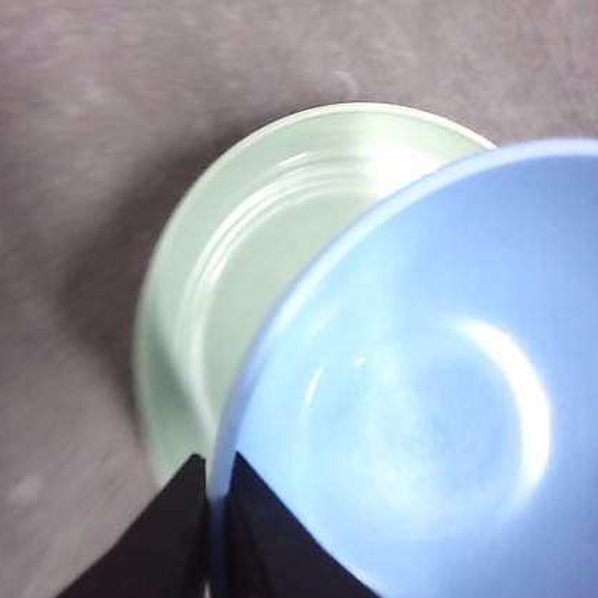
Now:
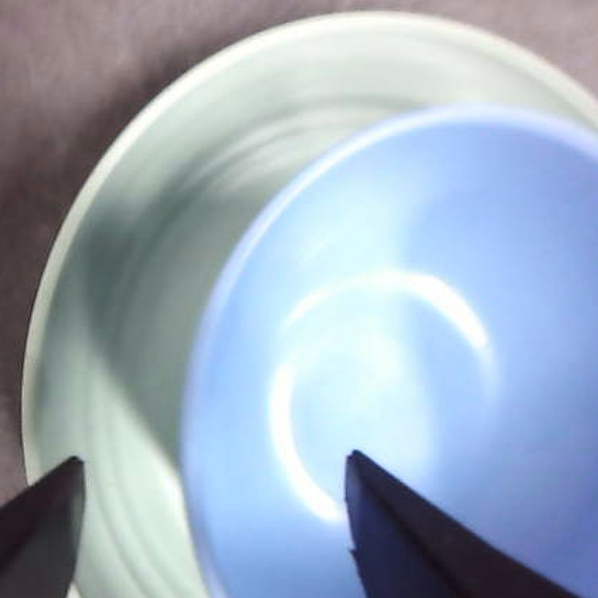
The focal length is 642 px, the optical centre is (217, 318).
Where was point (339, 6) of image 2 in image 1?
[348, 98]
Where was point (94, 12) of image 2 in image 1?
[184, 92]
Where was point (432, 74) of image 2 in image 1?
[411, 145]
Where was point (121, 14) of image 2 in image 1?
[201, 95]
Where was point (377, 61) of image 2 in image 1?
[374, 134]
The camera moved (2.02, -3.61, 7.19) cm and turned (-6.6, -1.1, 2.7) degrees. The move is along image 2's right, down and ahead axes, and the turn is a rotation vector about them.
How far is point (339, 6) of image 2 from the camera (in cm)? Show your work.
Match in image 1: (348, 98)
Lens distortion: small
Corrected for the turn = (348, 98) rotated by (6.6, 1.1, -2.7) degrees = (355, 4)
Parallax in x = 355 - 339 = 16 px
Pixels from centre = 355 - 217 = 138 px
Depth = (focal length * move right - pixels from centre * move ahead) / parallax = (642 * 2.02 - 138 * 7.19) / 16 = (1296.84 - 992.22) / 16 = 304.62 / 16 = 19.0 cm
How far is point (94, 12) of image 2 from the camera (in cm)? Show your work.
Match in image 1: (184, 92)
Lens distortion: small
Corrected for the turn = (184, 92) rotated by (6.6, 1.1, -2.7) degrees = (182, 7)
Parallax in x = 182 - 94 = 88 px
Pixels from centre = 182 - 217 = -35 px
Depth = (focal length * move right - pixels from centre * move ahead) / parallax = (642 * 2.02 - (-35) * 7.19) / 88 = (1296.84 - (-251.65)) / 88 = 1548.49 / 88 = 17.6 cm
